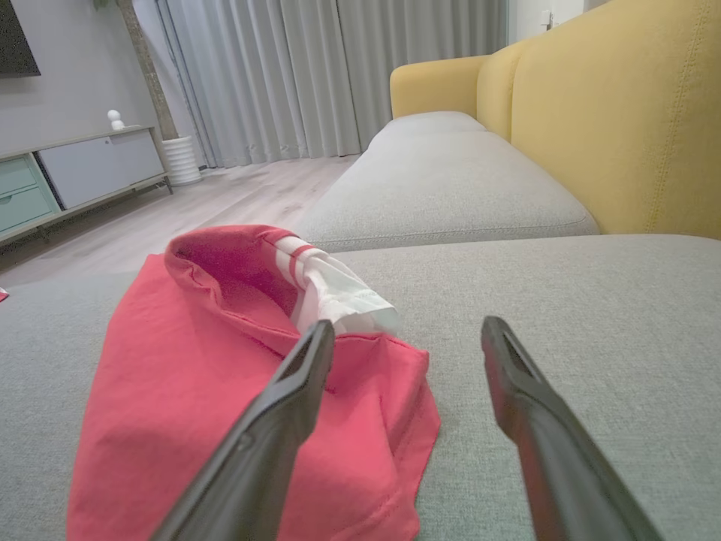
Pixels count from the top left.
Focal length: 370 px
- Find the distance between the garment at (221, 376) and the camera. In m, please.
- 0.180m.
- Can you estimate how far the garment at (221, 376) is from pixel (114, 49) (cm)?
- 366.9cm.
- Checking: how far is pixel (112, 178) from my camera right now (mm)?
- 2484mm.
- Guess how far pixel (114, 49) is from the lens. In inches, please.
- 116.5in.
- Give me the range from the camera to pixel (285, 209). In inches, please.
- 86.1in.
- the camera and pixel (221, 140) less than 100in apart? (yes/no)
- No.
